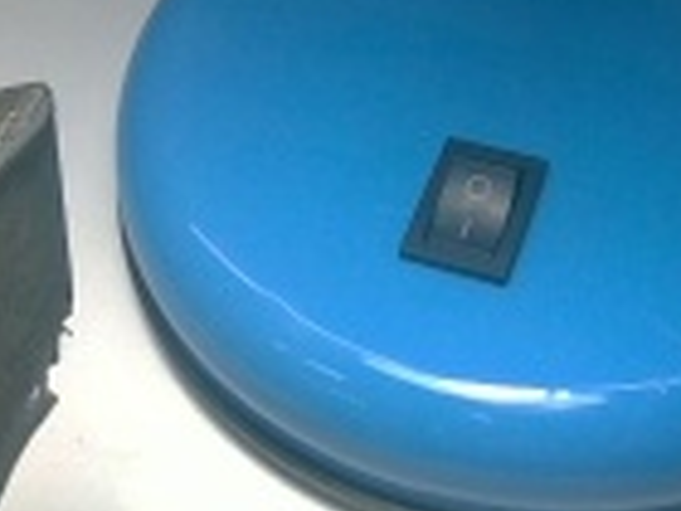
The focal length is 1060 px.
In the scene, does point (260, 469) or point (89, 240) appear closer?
point (260, 469)

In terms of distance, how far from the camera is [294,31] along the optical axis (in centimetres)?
17.1

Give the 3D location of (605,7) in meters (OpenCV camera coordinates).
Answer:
(0.043, -0.040, 0.167)

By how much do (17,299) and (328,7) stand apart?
9.8cm

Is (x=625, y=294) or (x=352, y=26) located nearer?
(x=625, y=294)

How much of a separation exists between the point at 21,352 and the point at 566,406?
72 millimetres

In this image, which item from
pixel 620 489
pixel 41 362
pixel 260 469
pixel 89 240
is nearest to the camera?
pixel 41 362

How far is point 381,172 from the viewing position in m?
0.155

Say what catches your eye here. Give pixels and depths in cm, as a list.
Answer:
- black rocker switch (474,211): 14.8 cm

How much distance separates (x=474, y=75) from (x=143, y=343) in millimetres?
68

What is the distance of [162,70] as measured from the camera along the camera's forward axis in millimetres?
171

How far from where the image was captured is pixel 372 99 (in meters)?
0.162

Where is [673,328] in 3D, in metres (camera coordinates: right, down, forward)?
(0.043, 0.009, 0.138)

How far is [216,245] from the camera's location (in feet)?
0.503

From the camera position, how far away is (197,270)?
0.154 meters

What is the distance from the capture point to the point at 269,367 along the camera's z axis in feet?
0.482

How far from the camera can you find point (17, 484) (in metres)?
0.163
